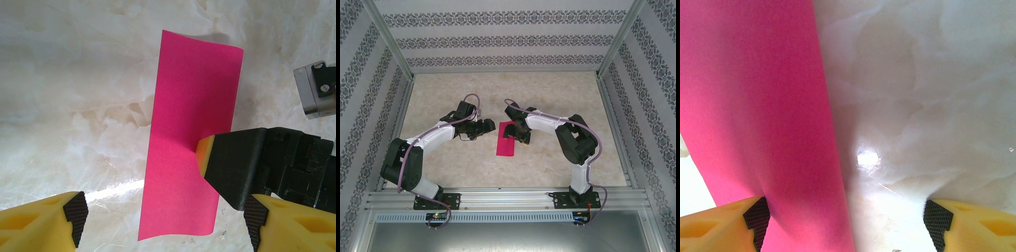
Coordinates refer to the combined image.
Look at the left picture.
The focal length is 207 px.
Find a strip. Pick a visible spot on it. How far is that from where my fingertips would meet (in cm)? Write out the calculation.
Where the fingertips would meet: pixel (166, 203), depth ≈ 9.4 cm
Strip: pixel (186, 142), depth ≈ 20.7 cm
Ahead = object depth − fingertip depth = 20.7 − 9.4 = 11.3 cm
Right of the fingertips ≈ 2.1 cm
Down from the fingertips ≈ -2.0 cm
Distance = √(ahead² + right² + down²) = √(11.3² + 2.1² + (-2.0)²) = 11.7 cm
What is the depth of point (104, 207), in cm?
16.6
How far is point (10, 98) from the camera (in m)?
0.118
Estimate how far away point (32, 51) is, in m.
0.120
